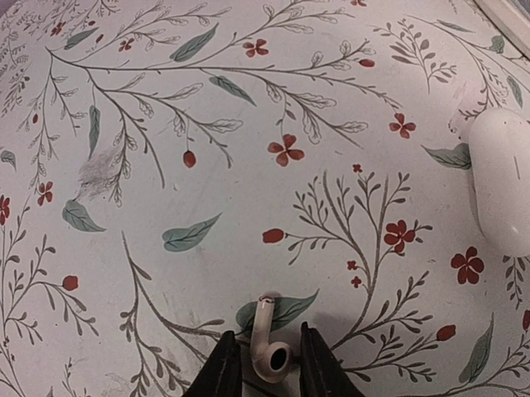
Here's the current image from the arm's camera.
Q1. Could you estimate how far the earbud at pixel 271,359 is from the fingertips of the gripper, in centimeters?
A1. 0.7 cm

